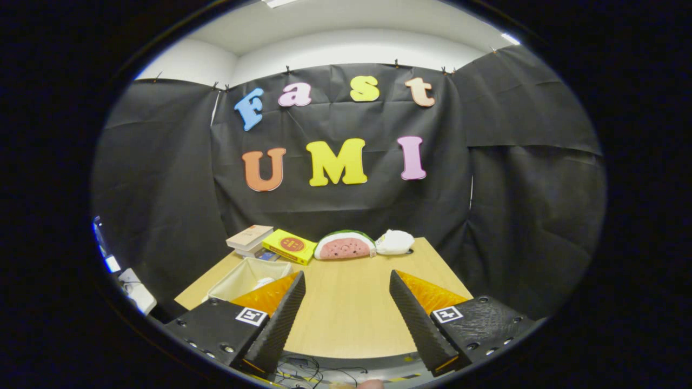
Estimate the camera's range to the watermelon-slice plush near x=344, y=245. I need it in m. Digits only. 0.793
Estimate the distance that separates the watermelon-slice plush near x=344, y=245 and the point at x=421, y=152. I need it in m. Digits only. 0.791
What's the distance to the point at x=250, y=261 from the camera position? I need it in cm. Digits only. 52.8
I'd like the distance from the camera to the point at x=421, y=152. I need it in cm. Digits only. 100.8
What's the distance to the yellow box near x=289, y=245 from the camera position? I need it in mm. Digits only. 802
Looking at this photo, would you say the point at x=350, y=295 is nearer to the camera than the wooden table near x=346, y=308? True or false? False.
